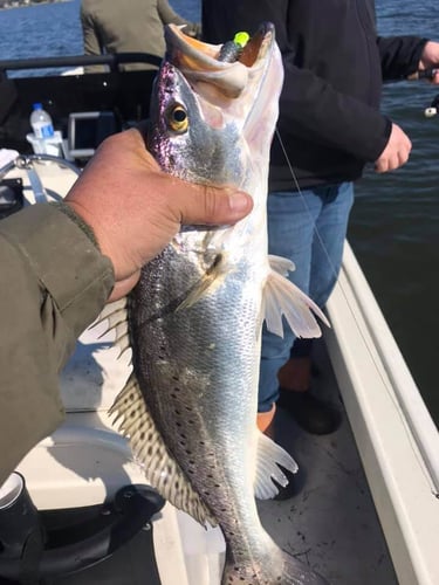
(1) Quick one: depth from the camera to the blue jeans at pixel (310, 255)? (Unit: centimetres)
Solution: 234.5 centimetres, roughly.
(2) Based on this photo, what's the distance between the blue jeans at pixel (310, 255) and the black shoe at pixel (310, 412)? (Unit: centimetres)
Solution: 66.6 centimetres or so.
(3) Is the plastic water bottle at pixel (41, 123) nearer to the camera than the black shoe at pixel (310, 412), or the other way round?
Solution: The black shoe is in front.
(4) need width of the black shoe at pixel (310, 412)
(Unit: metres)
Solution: I'd say 0.104 metres.
